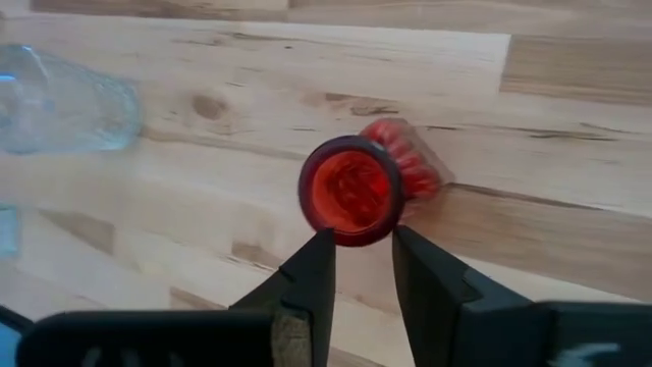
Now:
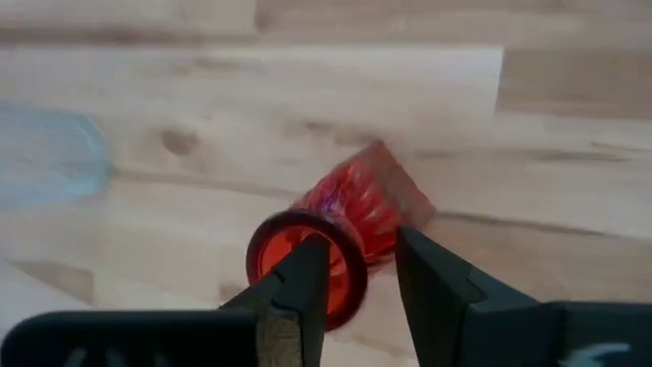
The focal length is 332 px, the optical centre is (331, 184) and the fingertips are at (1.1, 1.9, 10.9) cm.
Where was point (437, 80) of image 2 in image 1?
[448, 62]
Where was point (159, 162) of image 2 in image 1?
[188, 124]
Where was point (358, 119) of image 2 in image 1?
[374, 94]
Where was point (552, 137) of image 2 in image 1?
[548, 117]
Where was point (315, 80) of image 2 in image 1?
[337, 56]
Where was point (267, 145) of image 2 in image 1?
[290, 113]
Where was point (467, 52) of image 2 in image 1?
[476, 38]
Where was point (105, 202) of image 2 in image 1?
[133, 159]
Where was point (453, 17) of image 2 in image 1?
[467, 7]
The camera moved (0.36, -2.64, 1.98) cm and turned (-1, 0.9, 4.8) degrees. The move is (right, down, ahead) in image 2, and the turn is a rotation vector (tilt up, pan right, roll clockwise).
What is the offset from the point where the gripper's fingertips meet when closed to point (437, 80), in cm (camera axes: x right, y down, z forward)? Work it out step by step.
In image 1: (448, 62)
Lens distortion: small
Without the rotation = (448, 62) rotated by (1, -0.9, -4.8) degrees = (432, 47)
Shift in y = 47 - 80 = -33 px
Pixels from centre = 47 - 184 = -137 px
Depth = (focal length * move down - pixels from centre * move ahead) / shift = (332 * (-2.64) - (-137) * 1.98) / (-33) = (-876.48 - (-271.26)) / (-33) = -605.22 / (-33) = 18.3 cm
Right of the camera = (x - centre x) * depth / focal length = (437 - 331) * 18.3 / 332 = 5.8 cm
Down from the camera = (y - centre y) * depth / focal length = (80 - 184) * 18.3 / 332 = -5.7 cm
From the fingertips = (right, down, depth) - fingertips = (5.8, -5.7, 18.3) - (1.1, 1.9, 10.9) = (4.7, -7.6, 7.4) cm
Would the fingertips close on that exact spot? no
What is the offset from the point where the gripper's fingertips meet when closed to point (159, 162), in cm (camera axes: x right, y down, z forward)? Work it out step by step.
In image 1: (188, 124)
Lens distortion: small
Without the rotation = (188, 124) rotated by (1, -0.9, -4.8) degrees = (177, 130)
Shift in y = 130 - 162 = -32 px
Pixels from centre = 130 - 184 = -54 px
Depth = (focal length * move down - pixels from centre * move ahead) / shift = (332 * (-2.64) - (-54) * 1.98) / (-32) = (-876.48 - (-106.92)) / (-32) = -769.56 / (-32) = 24.0 cm
Right of the camera ≈ -12.6 cm
Down from the camera ≈ -1.6 cm
From the fingertips = (right, down, depth) - fingertips = (-12.6, -1.6, 24.0) - (1.1, 1.9, 10.9) = (-13.7, -3.5, 13.1) cm
Would the fingertips close on that exact spot? no
